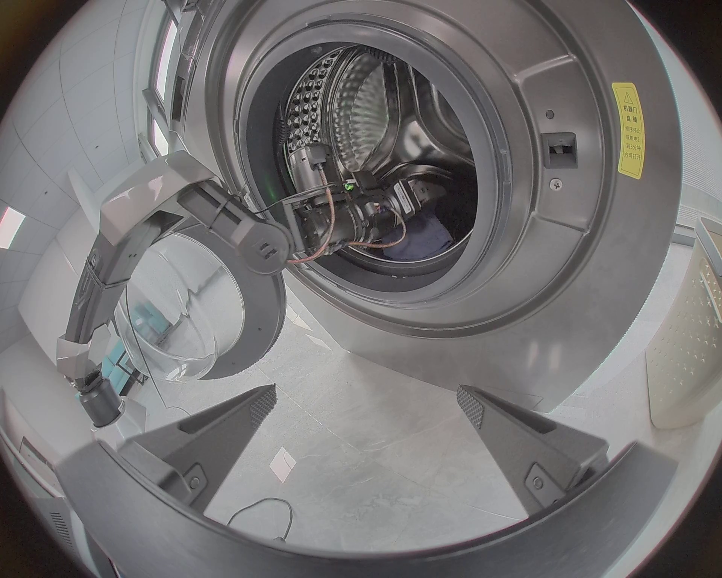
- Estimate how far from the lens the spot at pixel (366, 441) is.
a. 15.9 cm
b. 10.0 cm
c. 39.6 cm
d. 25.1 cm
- c. 39.6 cm
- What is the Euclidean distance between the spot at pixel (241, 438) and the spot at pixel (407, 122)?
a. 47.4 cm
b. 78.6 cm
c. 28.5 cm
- a. 47.4 cm
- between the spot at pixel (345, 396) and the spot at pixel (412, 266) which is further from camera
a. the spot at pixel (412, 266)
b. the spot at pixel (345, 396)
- b. the spot at pixel (345, 396)
